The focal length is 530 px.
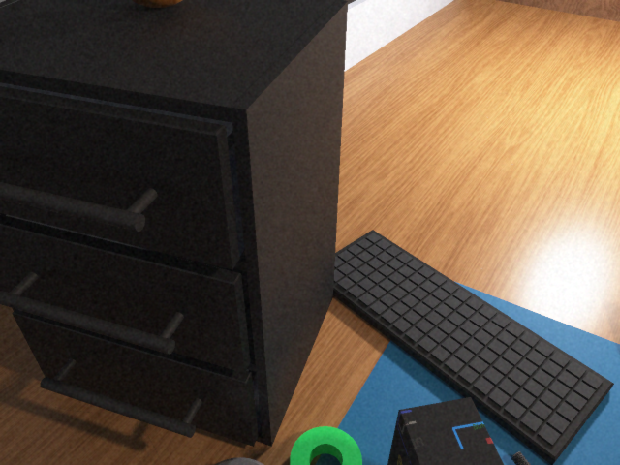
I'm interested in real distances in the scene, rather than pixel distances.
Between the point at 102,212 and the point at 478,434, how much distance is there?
299mm

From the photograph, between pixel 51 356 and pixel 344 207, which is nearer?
pixel 51 356

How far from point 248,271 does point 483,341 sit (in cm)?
35.5

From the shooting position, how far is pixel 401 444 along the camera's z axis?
1.313 ft

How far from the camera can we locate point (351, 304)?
0.67 m

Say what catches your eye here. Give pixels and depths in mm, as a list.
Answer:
- keyboard [470, 344]: 615 mm

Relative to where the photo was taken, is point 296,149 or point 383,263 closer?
point 296,149

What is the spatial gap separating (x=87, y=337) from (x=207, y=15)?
1.011ft

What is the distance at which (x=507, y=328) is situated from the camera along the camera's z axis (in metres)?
0.63

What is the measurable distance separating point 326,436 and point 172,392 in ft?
0.51

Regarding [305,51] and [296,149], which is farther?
[296,149]

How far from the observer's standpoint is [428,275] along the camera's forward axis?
2.305ft

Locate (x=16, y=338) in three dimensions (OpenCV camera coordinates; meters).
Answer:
(-0.353, 0.128, 0.639)

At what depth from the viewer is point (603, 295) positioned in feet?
2.30

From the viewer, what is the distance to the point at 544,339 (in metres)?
0.62

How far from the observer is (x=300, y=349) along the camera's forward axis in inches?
22.45

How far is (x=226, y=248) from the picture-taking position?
35.8cm

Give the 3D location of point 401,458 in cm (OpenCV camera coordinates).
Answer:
(7.0, 17.3, 40.5)
